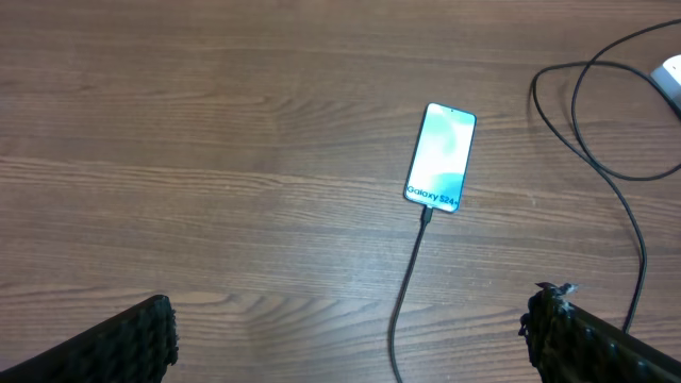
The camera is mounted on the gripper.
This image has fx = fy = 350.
what's the side-to-side gap from the fingers to the phone near x=433, y=187
Report lengths in cm. Tell me briefly.
Probably 12.6 centimetres to the right.
Please estimate how far the phone near x=433, y=187 lies ahead of the gripper tips along its pointing axis. Report lengths in cm. Tell me briefly.
35.8 centimetres along the approach axis.
